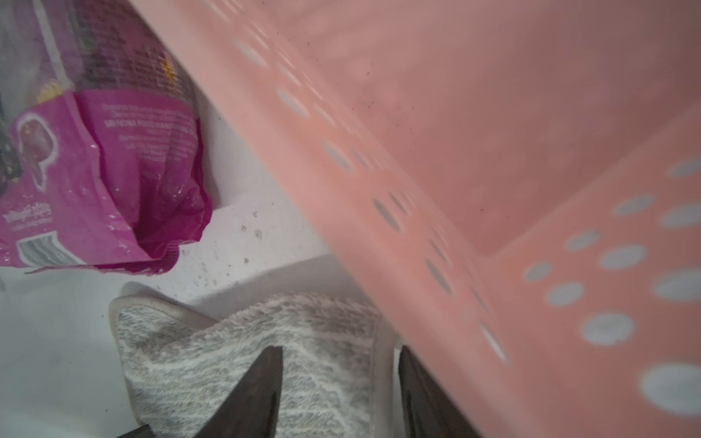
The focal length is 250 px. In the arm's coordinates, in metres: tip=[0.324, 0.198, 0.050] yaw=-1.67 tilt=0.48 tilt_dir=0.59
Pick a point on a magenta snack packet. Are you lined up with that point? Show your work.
Magenta snack packet: pixel (106, 199)
Where the gripper would land: (365, 317)
Gap right in the image ≈ -0.097 m
Gap up in the image ≈ 0.057 m
Image right, in the arm's axes = (cos(yaw), sin(yaw)) = (cos(-1.67), sin(-1.67)) = (-0.099, -0.995)
Image up, in the arm's axes = (-sin(yaw), cos(yaw)) = (0.995, -0.099)
Move = gap right * image right + gap up * image up = -0.097 * (-0.099, -0.995) + 0.057 * (0.995, -0.099) = (0.066, 0.091) m
New position = tip + move = (0.324, 0.198) + (0.066, 0.091) = (0.390, 0.289) m
Distance to move = sqrt(0.066^2 + 0.091^2) = 0.112 m
Lined up (within 0.02 m)? 0.112 >= 0.02, so no
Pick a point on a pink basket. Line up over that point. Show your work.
Pink basket: pixel (478, 139)
Where the gripper would land: (365, 317)
Gap right in the image ≈ 0.047 m
Gap up in the image ≈ 0.081 m
Image right, in the arm's axes = (cos(yaw), sin(yaw)) = (cos(-1.67), sin(-1.67)) = (-0.099, -0.995)
Image up, in the arm's axes = (-sin(yaw), cos(yaw)) = (0.995, -0.099)
Move = gap right * image right + gap up * image up = 0.047 * (-0.099, -0.995) + 0.081 * (0.995, -0.099) = (0.076, -0.055) m
New position = tip + move = (0.324, 0.198) + (0.076, -0.055) = (0.400, 0.143) m
Distance to move = sqrt(0.076^2 + (-0.055)^2) = 0.094 m
Lined up before the move (within 0.02 m)? 0.094 >= 0.02, so no
